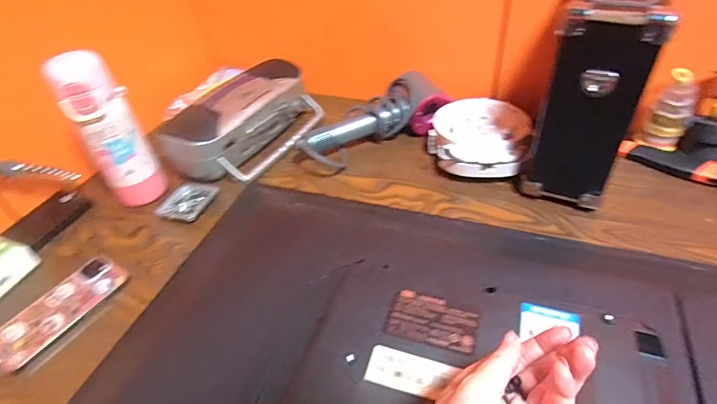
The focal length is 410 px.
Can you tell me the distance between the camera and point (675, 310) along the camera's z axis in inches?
15.14

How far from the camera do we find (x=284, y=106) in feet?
2.254

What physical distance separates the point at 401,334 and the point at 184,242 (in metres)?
0.336

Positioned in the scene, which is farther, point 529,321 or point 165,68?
point 165,68

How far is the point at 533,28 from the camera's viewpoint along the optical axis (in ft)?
2.281

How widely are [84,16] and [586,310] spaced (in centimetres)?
91.1

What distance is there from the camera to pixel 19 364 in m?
0.426

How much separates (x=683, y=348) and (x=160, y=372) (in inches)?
18.80

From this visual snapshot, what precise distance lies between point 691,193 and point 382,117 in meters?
0.438

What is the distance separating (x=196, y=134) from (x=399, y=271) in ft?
1.242

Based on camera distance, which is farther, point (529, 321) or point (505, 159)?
point (505, 159)

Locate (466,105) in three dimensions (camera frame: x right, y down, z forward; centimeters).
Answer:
(16.9, -15.2, 64.6)

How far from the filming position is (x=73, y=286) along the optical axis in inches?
19.43

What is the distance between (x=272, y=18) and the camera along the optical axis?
2.973 ft

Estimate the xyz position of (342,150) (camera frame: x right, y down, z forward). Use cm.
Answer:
(-2.6, -8.5, 68.7)

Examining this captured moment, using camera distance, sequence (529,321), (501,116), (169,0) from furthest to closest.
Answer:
(169,0) → (501,116) → (529,321)

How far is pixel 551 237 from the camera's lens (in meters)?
0.505

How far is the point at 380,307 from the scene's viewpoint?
37.7cm

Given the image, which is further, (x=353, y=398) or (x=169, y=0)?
(x=169, y=0)

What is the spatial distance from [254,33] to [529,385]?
89.3cm

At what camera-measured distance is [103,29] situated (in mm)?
779

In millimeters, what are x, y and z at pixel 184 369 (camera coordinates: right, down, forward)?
(-169, 162, 398)

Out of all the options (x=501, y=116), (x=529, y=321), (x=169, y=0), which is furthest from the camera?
(x=169, y=0)
